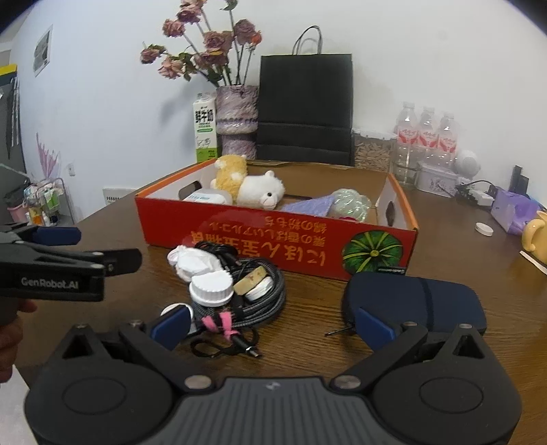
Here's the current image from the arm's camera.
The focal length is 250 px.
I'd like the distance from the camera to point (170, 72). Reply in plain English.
Depth: 20.7 inches.

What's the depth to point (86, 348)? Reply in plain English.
The depth is 2.6 inches.

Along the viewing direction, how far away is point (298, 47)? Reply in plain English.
Estimated at 22.8 inches.

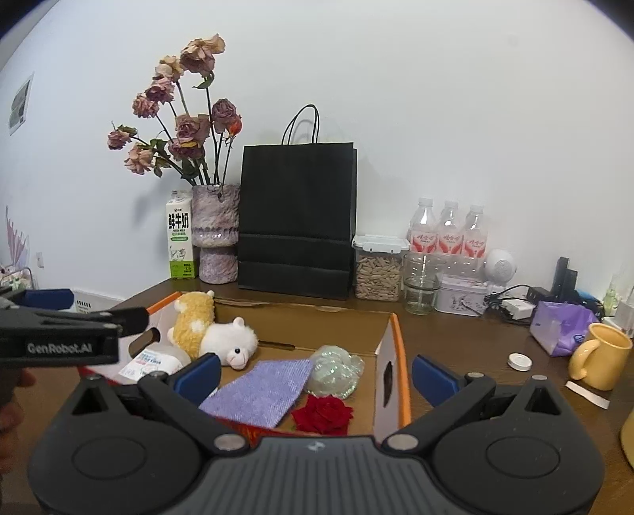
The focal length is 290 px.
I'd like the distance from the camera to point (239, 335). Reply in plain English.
Depth: 14.5 inches.

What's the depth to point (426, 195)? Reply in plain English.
The depth is 24.9 inches.

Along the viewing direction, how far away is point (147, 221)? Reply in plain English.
Estimated at 32.5 inches.

